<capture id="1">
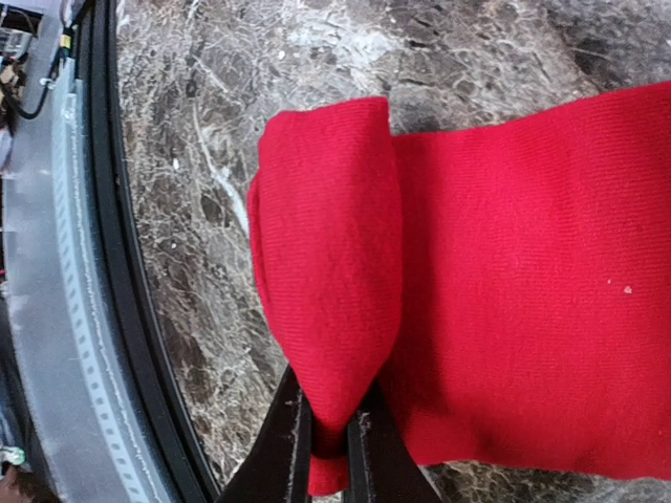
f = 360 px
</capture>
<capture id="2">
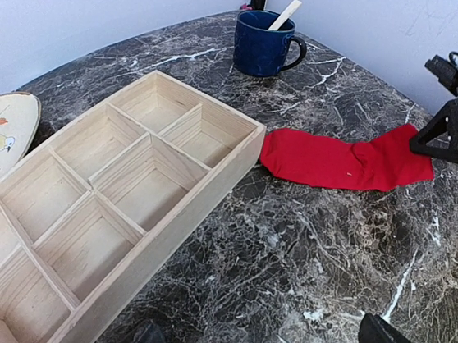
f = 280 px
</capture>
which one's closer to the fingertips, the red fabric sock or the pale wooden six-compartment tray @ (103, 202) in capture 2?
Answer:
the pale wooden six-compartment tray
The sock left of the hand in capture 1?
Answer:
no
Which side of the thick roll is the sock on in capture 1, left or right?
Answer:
right
